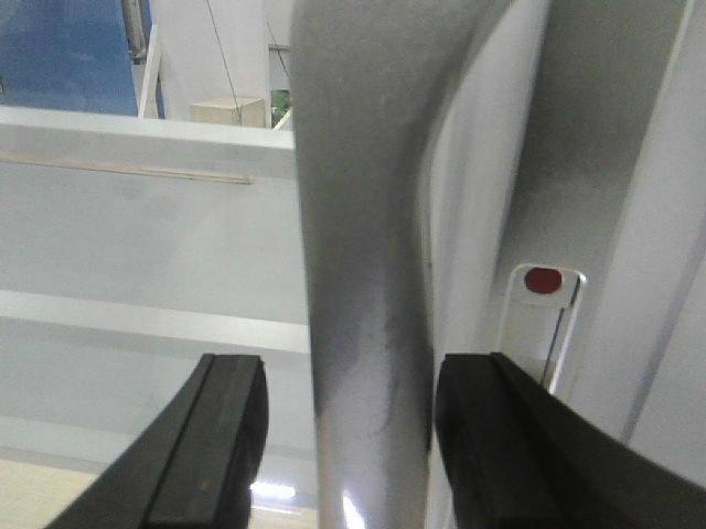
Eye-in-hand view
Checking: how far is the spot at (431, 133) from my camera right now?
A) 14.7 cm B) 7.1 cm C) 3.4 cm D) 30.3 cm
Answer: B)
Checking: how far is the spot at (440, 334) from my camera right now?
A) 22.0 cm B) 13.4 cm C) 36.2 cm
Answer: A)
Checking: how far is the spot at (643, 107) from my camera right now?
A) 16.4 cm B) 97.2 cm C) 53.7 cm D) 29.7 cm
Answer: A)
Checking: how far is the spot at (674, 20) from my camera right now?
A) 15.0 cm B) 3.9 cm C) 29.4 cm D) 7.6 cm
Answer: A)
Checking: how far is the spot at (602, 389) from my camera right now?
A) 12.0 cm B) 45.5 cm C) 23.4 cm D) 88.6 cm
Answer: C)
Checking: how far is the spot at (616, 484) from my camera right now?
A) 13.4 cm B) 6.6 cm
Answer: B)
